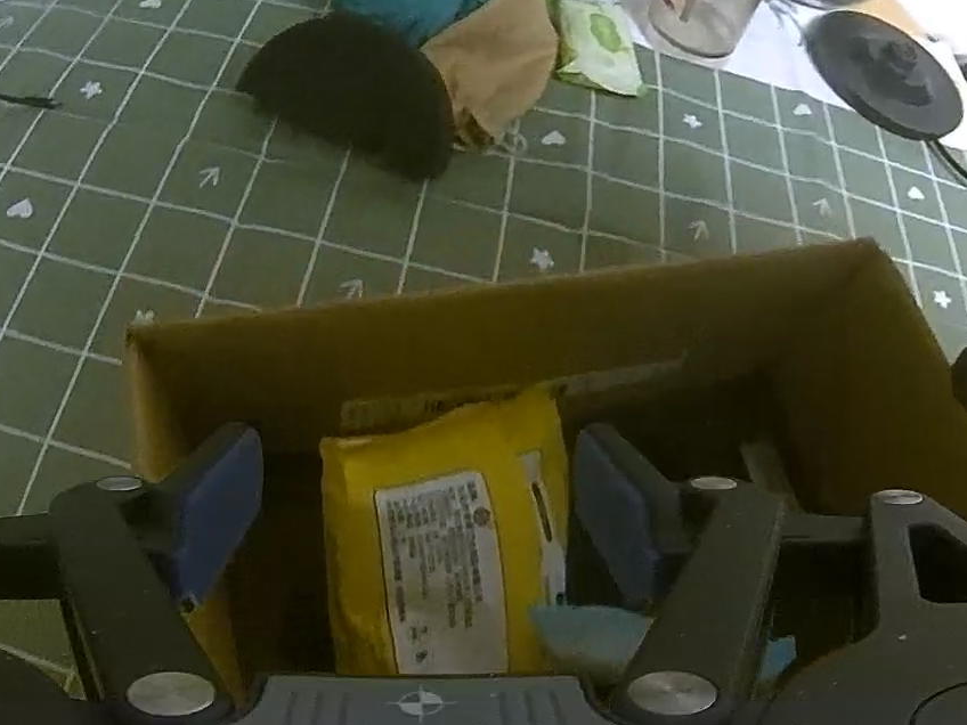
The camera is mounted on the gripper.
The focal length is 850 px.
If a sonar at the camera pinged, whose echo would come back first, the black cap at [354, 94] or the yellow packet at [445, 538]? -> the yellow packet
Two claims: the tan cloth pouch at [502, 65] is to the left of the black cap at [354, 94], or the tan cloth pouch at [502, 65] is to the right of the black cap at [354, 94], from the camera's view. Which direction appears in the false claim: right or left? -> left
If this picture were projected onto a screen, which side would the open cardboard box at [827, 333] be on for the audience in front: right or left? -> right
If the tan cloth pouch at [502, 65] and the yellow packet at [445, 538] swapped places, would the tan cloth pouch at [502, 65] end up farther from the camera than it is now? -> no
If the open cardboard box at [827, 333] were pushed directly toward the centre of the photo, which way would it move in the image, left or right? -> left
